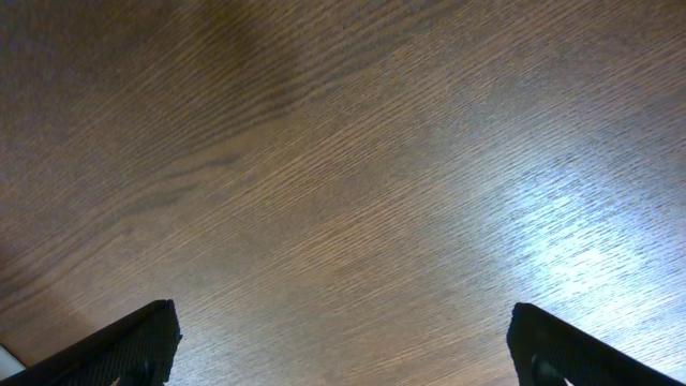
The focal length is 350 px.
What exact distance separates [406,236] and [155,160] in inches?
6.76

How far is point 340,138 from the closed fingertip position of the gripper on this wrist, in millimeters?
134

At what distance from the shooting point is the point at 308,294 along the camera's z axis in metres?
0.248

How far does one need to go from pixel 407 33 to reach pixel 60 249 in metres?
0.287

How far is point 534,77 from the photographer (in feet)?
0.625

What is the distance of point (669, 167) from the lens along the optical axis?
0.651ft

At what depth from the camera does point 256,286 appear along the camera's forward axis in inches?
9.87

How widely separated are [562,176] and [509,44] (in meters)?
0.084

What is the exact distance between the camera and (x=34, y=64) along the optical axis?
0.706ft

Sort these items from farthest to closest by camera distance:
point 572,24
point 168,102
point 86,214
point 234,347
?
point 234,347
point 86,214
point 168,102
point 572,24

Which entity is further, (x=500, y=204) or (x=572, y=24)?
(x=500, y=204)

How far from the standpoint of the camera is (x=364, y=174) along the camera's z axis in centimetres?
21.7

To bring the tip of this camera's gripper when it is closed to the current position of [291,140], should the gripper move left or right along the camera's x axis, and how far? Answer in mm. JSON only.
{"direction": "left", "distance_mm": 30}

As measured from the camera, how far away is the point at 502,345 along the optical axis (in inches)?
9.68

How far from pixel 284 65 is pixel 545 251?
0.199m

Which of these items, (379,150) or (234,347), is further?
(234,347)

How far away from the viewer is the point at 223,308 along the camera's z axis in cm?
26.0

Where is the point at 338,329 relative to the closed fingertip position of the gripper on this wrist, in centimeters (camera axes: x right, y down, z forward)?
(-0.1, 6.7, 16.1)

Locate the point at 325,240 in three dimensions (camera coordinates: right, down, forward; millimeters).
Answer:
(-10, 33, 233)

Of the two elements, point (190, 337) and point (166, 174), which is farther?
point (190, 337)

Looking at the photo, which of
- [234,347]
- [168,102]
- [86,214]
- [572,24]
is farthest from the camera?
[234,347]

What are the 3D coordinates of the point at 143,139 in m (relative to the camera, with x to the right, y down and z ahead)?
(-0.127, -0.033, 0.224)

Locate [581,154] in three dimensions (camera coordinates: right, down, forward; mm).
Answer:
(141, -21, 201)

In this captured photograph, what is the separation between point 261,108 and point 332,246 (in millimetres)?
100

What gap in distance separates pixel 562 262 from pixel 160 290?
0.927 feet

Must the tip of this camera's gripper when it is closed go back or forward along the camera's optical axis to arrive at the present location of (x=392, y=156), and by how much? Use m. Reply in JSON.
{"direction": "forward", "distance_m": 0.117}

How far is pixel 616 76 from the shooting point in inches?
7.34
